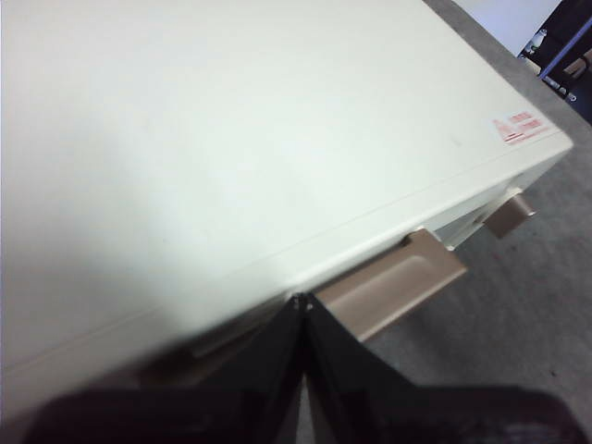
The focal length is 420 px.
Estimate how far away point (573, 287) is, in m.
0.495
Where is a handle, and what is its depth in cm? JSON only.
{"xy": [393, 282], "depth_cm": 16.8}
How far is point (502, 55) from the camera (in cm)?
81.3
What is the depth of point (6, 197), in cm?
13.5
